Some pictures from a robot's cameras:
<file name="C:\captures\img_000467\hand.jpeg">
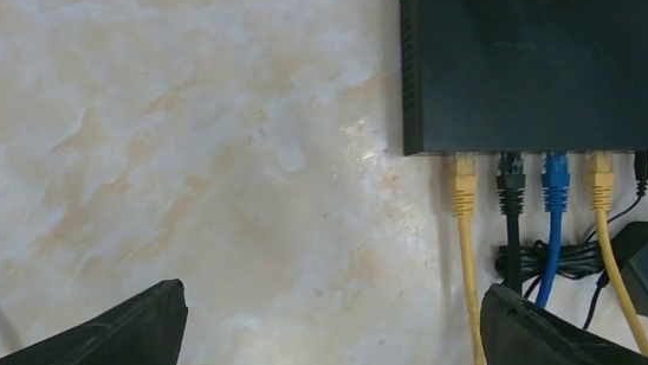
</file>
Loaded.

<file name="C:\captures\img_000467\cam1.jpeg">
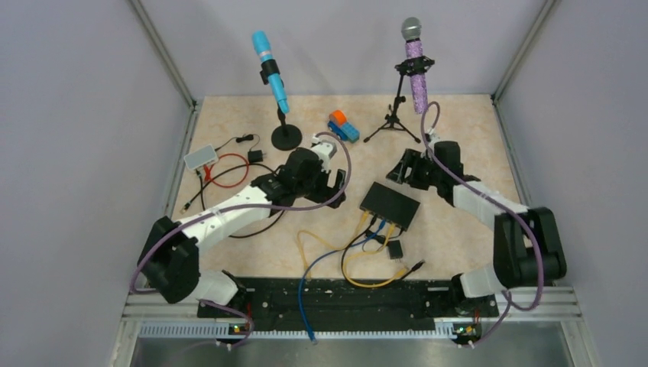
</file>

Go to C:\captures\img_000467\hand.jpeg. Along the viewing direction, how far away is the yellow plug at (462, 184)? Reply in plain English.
I'd estimate 0.269 m.
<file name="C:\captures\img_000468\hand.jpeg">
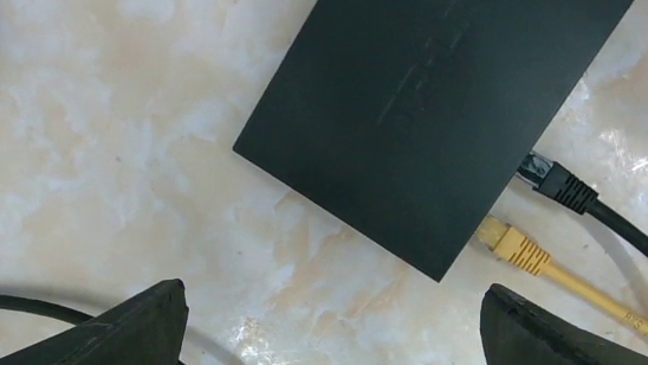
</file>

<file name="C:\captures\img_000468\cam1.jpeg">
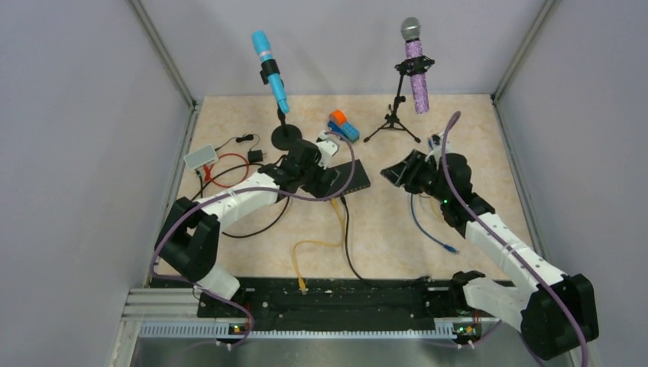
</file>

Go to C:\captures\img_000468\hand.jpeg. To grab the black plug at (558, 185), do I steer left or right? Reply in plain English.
Right!
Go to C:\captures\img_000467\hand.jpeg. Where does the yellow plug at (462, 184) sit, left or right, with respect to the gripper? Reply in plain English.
Should be right.
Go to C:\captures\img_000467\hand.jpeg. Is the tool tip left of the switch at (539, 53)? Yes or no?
yes
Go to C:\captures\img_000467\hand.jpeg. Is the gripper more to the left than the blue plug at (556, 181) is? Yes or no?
yes
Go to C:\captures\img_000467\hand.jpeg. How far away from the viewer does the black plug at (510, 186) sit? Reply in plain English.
That's 0.276 m.
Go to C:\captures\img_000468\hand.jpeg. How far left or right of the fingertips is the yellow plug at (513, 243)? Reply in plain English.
Approximately 0.075 m right.
